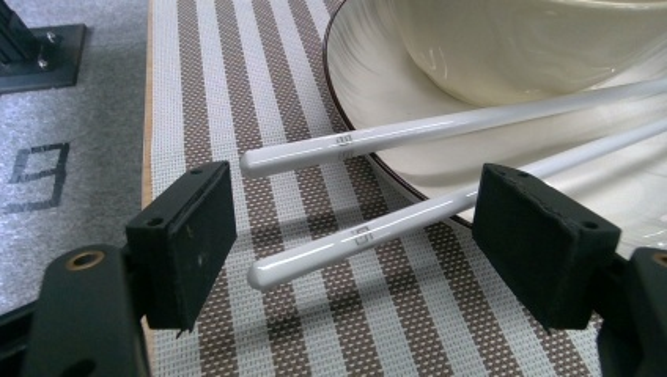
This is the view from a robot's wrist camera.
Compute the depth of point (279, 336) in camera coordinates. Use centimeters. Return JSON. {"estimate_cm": 11.4}
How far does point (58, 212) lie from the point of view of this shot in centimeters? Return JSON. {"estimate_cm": 75.0}
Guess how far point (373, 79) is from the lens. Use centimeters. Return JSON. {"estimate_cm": 16.8}
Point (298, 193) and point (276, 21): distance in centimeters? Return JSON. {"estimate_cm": 12.1}
